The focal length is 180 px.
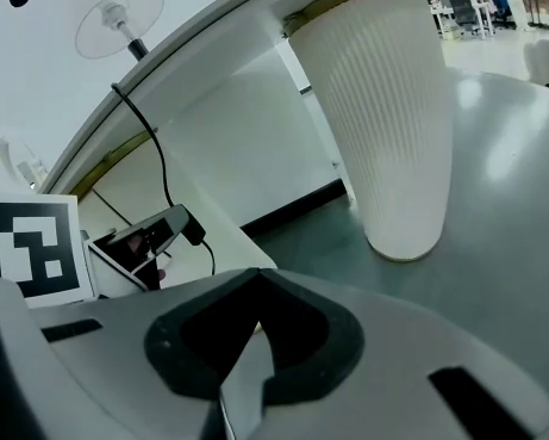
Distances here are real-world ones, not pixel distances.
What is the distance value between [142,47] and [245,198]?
0.714 meters

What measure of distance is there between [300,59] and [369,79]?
5.98 inches

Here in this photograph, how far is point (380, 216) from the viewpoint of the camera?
459mm

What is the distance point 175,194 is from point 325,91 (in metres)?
0.401

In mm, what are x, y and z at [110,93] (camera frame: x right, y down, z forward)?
(-175, -126, 115)

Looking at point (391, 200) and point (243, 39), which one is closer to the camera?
point (243, 39)

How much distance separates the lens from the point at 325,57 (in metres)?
0.210

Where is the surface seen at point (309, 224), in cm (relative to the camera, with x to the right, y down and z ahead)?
(16.9, 2.5, 88.9)

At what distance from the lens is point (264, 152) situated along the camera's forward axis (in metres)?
0.716

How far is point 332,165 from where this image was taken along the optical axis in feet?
2.601

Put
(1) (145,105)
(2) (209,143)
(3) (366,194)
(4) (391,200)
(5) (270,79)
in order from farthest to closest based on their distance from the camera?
(2) (209,143) → (5) (270,79) → (3) (366,194) → (4) (391,200) → (1) (145,105)

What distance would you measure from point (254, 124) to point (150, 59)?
1.881 ft

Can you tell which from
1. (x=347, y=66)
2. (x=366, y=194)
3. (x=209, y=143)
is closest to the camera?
(x=347, y=66)

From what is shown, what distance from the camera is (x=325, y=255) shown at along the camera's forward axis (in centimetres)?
74.5

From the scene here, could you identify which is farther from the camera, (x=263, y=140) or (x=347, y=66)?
(x=263, y=140)

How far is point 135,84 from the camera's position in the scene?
0.126 metres

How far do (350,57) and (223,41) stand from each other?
0.185m

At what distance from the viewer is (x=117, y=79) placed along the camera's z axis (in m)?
0.408

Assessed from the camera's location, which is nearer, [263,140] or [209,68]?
[209,68]

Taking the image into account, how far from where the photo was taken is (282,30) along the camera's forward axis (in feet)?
0.784

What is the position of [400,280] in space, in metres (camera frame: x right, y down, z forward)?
(0.418, 0.215, 0.545)

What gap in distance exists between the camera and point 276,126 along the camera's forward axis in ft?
2.132

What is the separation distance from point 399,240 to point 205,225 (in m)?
0.562
